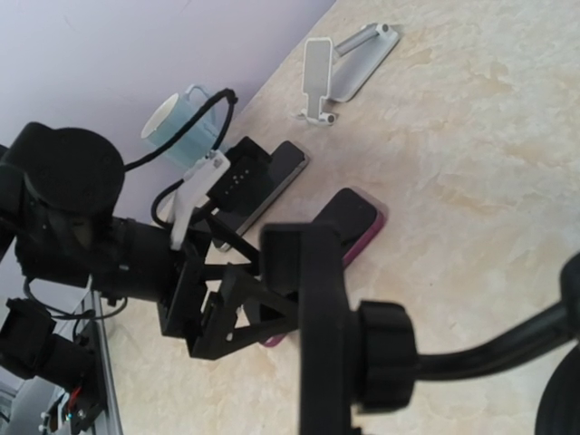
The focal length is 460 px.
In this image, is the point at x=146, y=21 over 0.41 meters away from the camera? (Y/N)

Y

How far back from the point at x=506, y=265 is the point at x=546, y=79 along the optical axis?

By about 0.056 meters.

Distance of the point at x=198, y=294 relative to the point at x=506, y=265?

Close to 0.200 meters.

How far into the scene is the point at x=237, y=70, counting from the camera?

Close to 0.768 meters.

